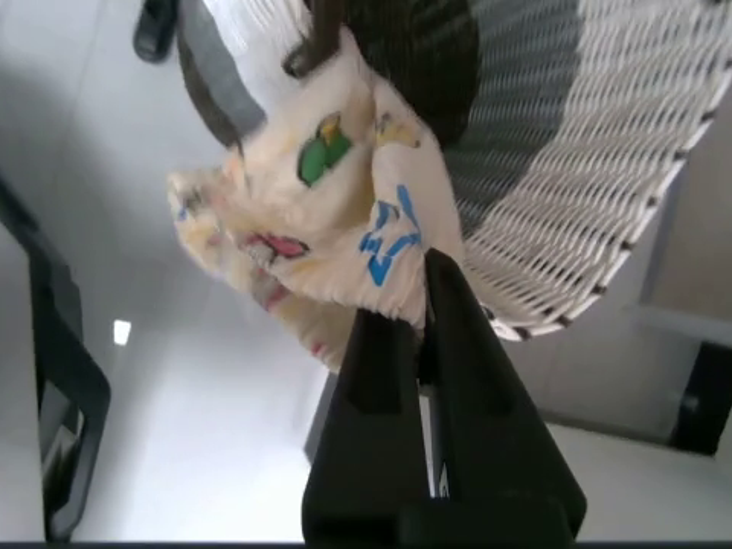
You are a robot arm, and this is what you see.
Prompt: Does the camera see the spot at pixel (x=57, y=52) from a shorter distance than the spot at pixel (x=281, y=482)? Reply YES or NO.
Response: YES

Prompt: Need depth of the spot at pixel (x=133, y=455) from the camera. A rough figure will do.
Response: 665 mm

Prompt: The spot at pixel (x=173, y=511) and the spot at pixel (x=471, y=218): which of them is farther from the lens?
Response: the spot at pixel (x=173, y=511)

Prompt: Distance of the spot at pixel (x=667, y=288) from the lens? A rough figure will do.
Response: 918 mm

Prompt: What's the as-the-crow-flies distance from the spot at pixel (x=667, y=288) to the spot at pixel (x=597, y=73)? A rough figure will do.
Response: 654 mm

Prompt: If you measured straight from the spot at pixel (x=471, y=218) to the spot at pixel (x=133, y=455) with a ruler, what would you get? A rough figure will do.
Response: 551 mm

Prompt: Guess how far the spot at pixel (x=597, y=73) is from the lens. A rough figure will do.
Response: 415 mm

